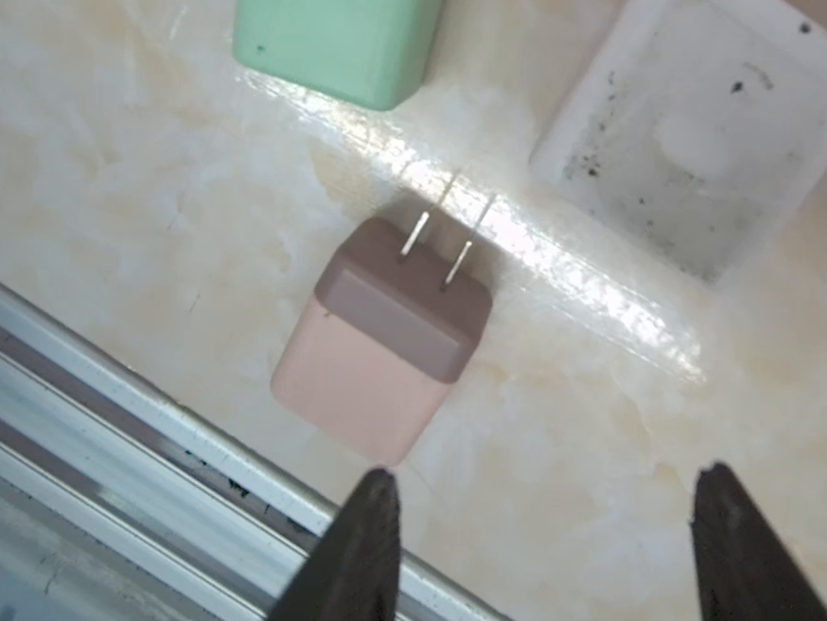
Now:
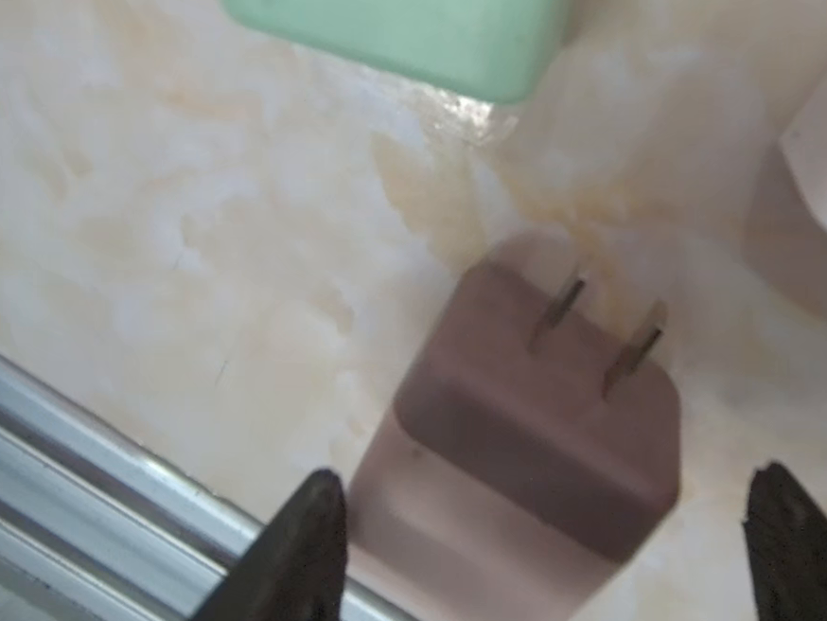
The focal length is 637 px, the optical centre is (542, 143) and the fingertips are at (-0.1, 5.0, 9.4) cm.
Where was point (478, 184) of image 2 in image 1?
[373, 169]
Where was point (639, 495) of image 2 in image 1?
[462, 346]
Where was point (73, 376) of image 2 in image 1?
[80, 313]
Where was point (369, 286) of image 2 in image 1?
[301, 237]
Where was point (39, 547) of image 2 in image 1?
[27, 463]
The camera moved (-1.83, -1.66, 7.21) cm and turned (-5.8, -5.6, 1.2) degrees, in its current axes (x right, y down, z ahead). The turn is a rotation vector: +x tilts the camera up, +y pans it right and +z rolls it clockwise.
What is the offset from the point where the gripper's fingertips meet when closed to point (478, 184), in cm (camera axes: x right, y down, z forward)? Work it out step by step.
Same point in image 1: (373, 169)
Lens distortion: small
With the camera's turn undone = (373, 169) rotated by (5.8, 5.6, -1.2) degrees = (438, 107)
Parallax in y = 107 - 184 = -77 px
Pixels from centre = 107 - 143 = -36 px
Depth = (focal length * move down - pixels from centre * move ahead) / parallax = (637 * (-1.66) - (-36) * 7.21) / (-77) = (-1057.42 - (-259.56)) / (-77) = -797.86 / (-77) = 10.4 cm
Right of the camera = (x - centre x) * depth / focal length = (478 - 542) * 10.4 / 637 = -1.0 cm
Down from the camera = (y - centre y) * depth / focal length = (184 - 143) * 10.4 / 637 = 0.7 cm
From the fingertips = (right, down, depth) - fingertips = (-1.0, 0.7, 10.4) - (-0.1, 5.0, 9.4) = (-0.9, -4.3, 1.0) cm
If I closed now, would that point be between the fingertips? no
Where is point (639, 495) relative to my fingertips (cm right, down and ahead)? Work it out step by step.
Same point in image 1: (462, 346)
Lens distortion: small
With the camera's turn undone = (462, 346) rotated by (5.8, 5.6, -1.2) degrees = (529, 277)
Parallax in y = 277 - 495 = -218 px
Pixels from centre = 277 - 143 = 134 px
Depth = (focal length * move down - pixels from centre * move ahead) / parallax = (637 * (-1.66) - 134 * 7.21) / (-218) = (-1057.42 - 966.14) / (-218) = -2023.56 / (-218) = 9.3 cm
Right of the camera: about 1.4 cm
Down from the camera: about 4.8 cm
From the fingertips = (right, down, depth) - fingertips = (1.4, 4.8, 9.3) - (-0.1, 5.0, 9.4) = (1.5, -0.2, -0.1) cm
If I closed now, would that point be between the fingertips? yes
